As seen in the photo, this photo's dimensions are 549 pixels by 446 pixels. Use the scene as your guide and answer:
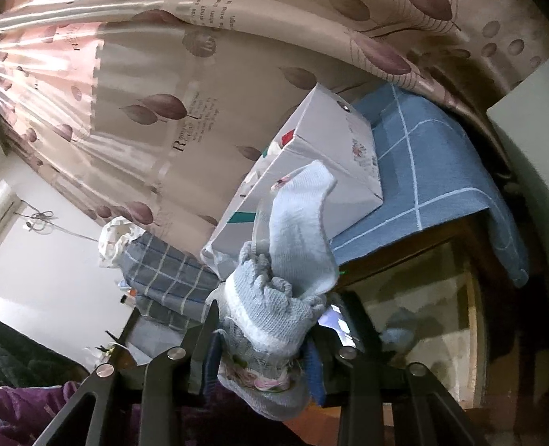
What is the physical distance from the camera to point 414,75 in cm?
25.3

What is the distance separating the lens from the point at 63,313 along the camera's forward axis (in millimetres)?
1071

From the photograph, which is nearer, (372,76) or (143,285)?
(372,76)

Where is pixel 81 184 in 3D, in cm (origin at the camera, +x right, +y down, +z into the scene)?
(-94.1, -21.4, 91.0)

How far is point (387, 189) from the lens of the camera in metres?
0.236

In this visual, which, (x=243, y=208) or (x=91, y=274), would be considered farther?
(x=91, y=274)

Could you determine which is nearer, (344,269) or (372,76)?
(344,269)

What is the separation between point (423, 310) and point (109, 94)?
951 millimetres

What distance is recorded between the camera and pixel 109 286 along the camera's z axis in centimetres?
137.1

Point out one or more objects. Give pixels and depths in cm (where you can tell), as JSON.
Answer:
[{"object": "blue checked cover", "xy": [438, 166], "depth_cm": 17.7}, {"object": "white wall", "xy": [43, 261]}, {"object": "leaf-printed curtain", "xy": [189, 106], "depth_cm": 57.8}]

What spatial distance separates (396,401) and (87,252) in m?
1.934

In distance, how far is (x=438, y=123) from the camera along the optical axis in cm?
21.1

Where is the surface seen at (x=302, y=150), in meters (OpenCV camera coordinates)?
(0.026, -0.067, 0.217)

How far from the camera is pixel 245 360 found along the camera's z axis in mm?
90

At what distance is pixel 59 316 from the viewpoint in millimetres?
1039

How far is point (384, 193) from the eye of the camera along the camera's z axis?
237 mm

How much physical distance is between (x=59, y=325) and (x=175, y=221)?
119.4 centimetres

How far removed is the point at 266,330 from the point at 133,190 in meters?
0.962
